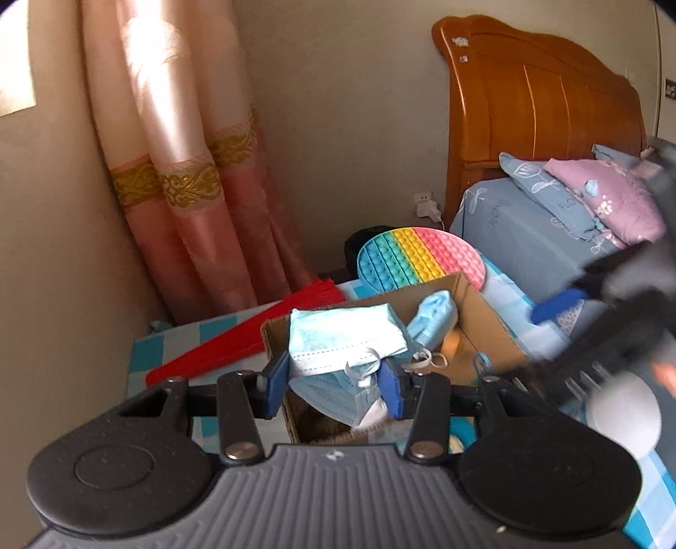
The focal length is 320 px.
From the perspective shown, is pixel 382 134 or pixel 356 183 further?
pixel 356 183

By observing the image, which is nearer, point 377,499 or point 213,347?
point 377,499

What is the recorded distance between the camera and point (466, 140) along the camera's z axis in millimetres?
893

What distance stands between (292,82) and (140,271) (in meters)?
0.72

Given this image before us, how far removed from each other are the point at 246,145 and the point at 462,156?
2.544ft

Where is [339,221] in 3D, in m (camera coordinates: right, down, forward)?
(0.017, -0.237, 1.168)

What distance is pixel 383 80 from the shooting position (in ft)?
2.91

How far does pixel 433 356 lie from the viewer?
324mm

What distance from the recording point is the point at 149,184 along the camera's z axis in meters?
0.40

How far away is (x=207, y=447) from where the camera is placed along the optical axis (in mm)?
273

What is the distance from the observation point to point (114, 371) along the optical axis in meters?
0.31

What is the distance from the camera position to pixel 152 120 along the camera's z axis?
30.3 centimetres

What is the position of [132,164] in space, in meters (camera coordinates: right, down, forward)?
(-0.302, -0.179, 0.374)

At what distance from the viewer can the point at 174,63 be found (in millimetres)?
259

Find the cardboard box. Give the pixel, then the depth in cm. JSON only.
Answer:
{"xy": [489, 325], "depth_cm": 30.1}

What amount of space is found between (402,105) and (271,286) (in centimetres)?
79.8

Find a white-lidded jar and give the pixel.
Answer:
(625, 414)

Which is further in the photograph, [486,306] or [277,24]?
[277,24]

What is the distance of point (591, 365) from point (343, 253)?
3.805ft
